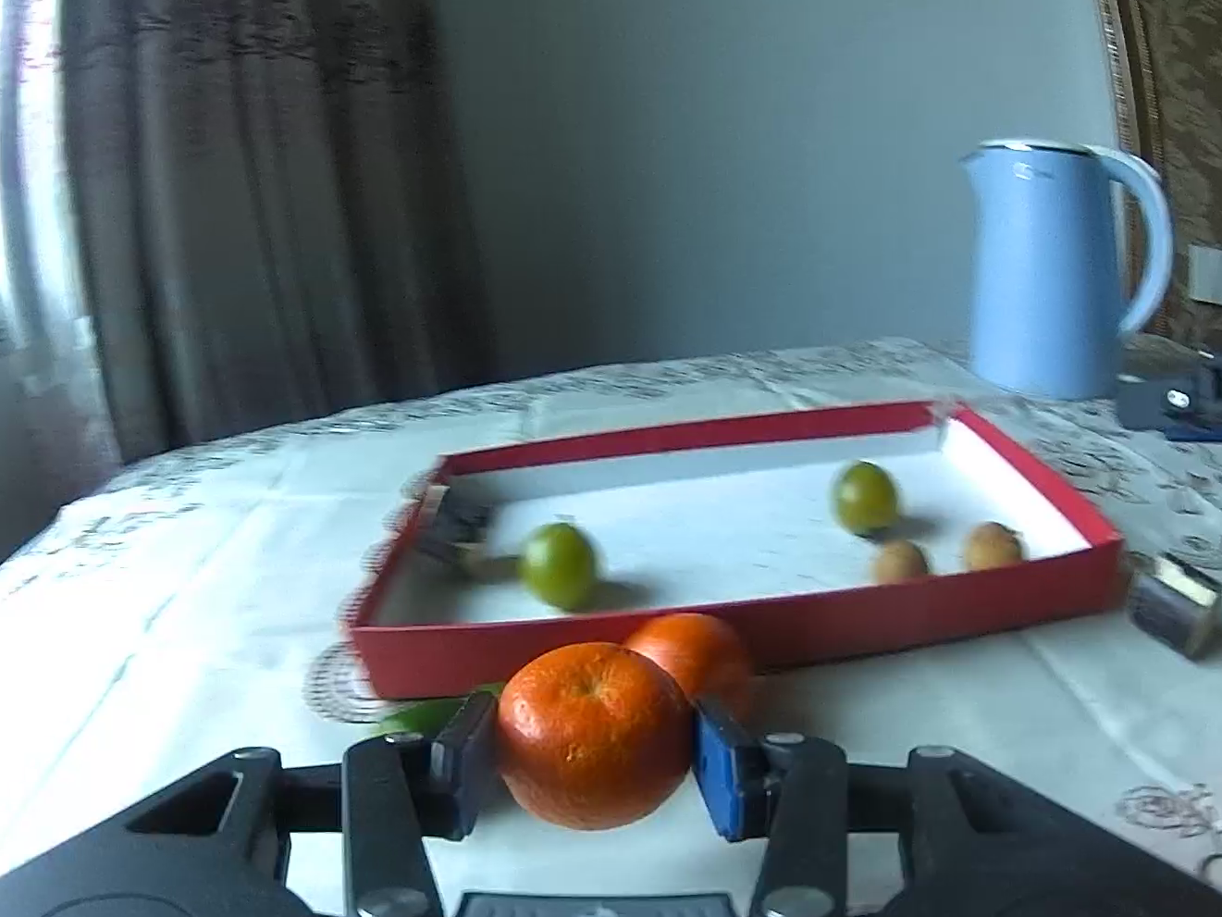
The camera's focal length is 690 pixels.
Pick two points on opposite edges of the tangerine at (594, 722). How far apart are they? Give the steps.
Physical size ≈ 3.8 cm
Edge pixels: (591, 642), (599, 828)
Size in the image = √((599 - 591)² + (828 - 642)²) = 186 px
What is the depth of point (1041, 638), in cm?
23.1
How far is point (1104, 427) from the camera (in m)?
0.42
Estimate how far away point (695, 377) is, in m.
0.62
